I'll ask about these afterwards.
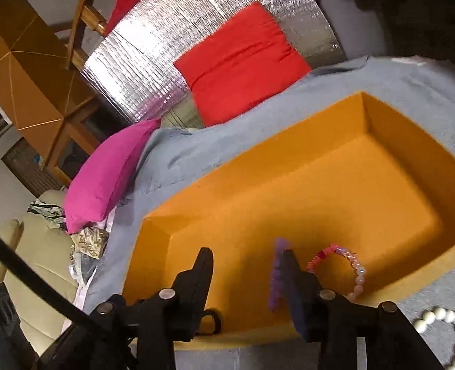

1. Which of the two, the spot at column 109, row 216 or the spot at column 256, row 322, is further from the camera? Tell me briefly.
The spot at column 109, row 216.
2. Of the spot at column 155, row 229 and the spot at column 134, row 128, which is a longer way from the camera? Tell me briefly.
The spot at column 134, row 128, I'd say.
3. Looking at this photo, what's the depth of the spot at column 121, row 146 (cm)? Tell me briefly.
Roughly 57.7 cm from the viewpoint.
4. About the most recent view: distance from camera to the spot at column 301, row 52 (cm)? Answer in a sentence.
Its depth is about 68.7 cm.
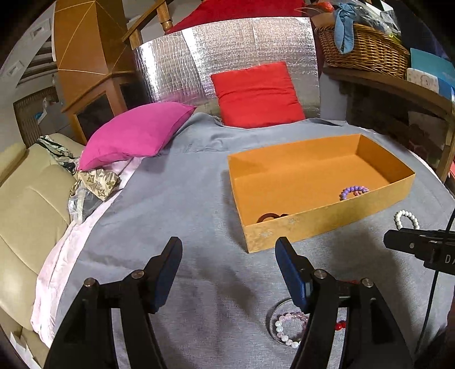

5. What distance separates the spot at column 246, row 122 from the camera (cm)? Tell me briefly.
Roughly 72.5 cm from the viewpoint.
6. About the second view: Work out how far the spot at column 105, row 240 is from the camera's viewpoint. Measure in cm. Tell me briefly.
About 31.8 cm.
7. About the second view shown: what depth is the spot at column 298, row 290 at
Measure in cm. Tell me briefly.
Close to 7.0 cm.
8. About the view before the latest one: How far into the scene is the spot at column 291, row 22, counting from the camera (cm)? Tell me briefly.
Close to 60.4 cm.
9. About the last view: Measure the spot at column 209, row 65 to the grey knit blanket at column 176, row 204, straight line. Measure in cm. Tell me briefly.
Approximately 81.0 cm.
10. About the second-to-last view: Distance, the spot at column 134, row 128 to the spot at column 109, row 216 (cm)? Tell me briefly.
Close to 30.4 cm.
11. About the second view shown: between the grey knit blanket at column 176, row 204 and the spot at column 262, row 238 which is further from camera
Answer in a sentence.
It's the grey knit blanket at column 176, row 204.
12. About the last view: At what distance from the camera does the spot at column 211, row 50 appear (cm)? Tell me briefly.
68.7 cm, roughly.
